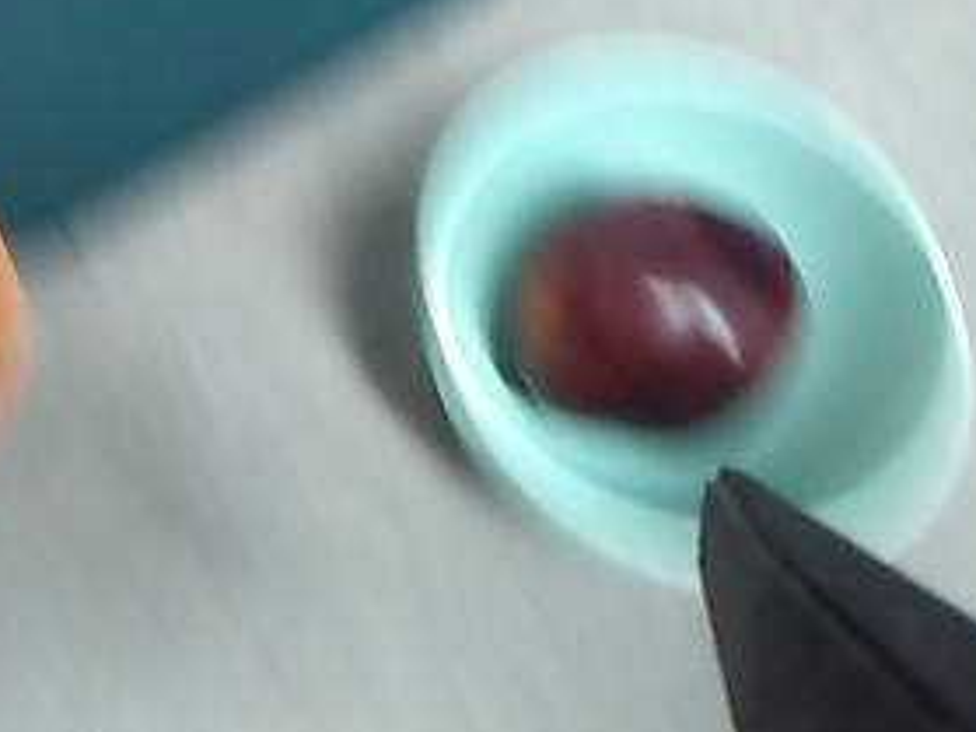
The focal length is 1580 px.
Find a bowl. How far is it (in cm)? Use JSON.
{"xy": [858, 422], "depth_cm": 35.3}
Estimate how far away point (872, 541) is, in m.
0.380
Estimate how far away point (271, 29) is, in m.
0.424
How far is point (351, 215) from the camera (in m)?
0.405
